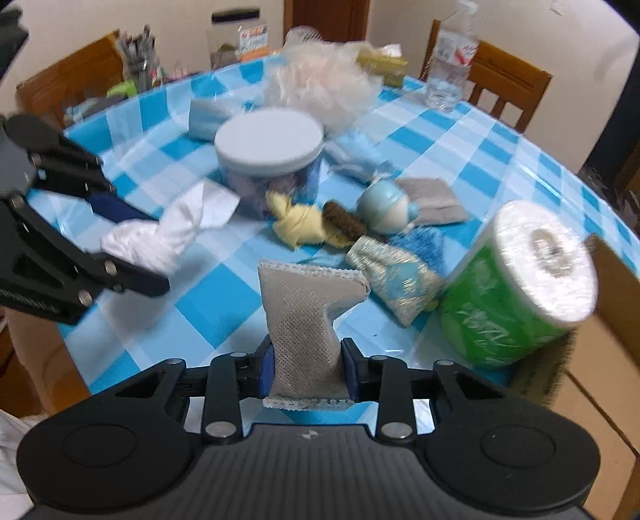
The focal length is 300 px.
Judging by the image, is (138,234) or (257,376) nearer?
(257,376)

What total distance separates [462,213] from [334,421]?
0.797 feet

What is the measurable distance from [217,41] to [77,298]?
0.556 meters

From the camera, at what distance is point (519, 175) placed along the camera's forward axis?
36.2 cm

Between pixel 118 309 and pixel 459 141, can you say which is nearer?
pixel 118 309

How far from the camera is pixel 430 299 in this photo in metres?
0.219

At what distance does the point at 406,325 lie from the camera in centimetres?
22.3

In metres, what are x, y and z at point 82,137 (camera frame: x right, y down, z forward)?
(-0.291, -0.176, 0.265)

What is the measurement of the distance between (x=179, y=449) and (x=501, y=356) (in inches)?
8.52

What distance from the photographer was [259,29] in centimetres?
40.8

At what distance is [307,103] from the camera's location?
29.3cm

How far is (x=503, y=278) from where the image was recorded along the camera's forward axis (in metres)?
0.150

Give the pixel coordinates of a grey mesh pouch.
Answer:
[306,320]

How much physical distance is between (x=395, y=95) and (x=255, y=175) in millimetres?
394

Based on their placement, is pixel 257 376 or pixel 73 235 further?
pixel 73 235

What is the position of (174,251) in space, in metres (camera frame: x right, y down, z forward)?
(-0.082, -0.014, 0.165)

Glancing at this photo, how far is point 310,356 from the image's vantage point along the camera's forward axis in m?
0.129

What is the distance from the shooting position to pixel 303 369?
0.128 meters
